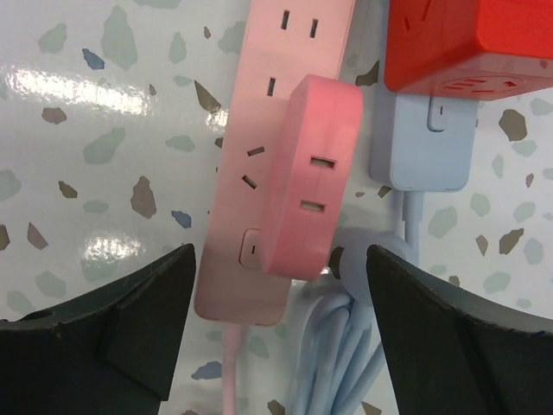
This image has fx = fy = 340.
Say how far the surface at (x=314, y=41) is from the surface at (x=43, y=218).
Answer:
15.3 centimetres.
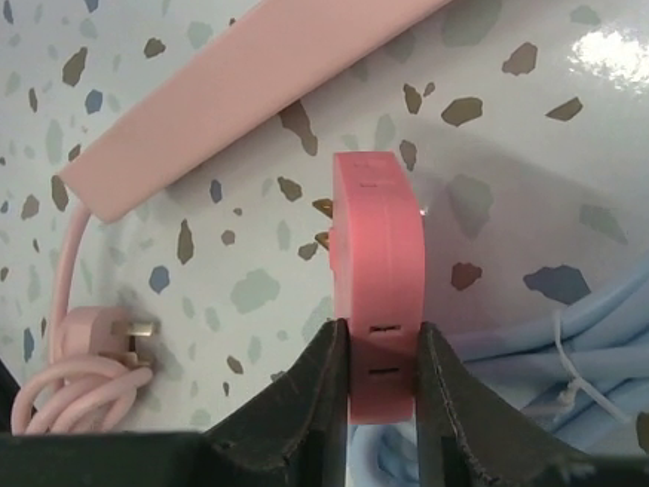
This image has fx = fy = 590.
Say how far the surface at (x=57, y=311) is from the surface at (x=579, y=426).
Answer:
24.5 centimetres.
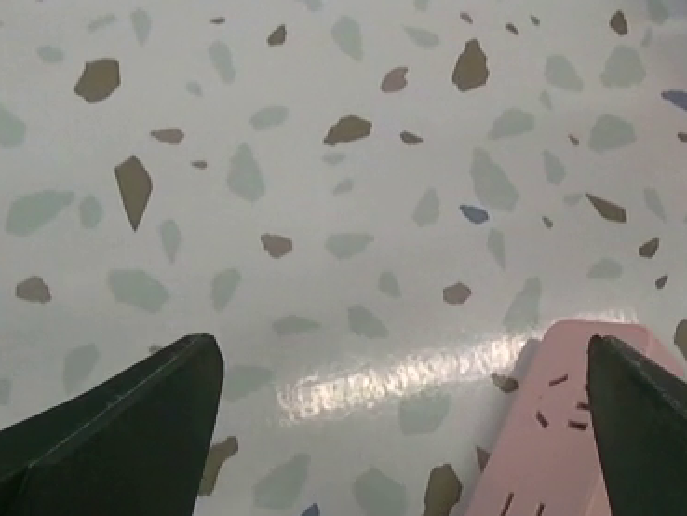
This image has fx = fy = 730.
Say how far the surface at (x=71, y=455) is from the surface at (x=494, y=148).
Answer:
21.6 centimetres.
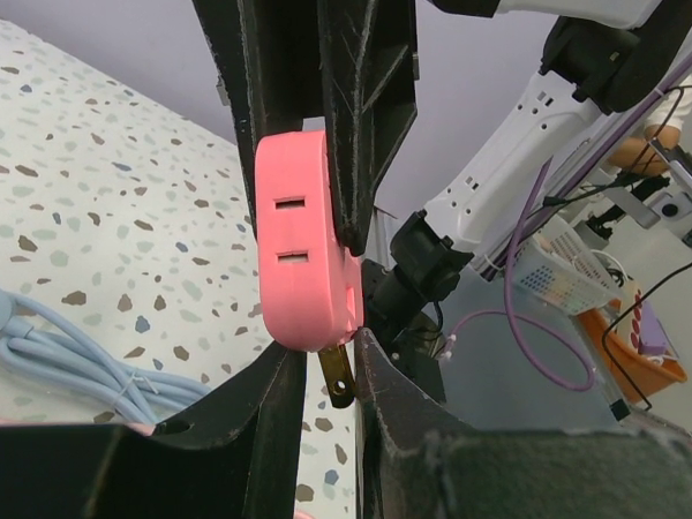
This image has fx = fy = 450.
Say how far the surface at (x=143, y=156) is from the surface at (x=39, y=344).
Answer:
33.4 centimetres.
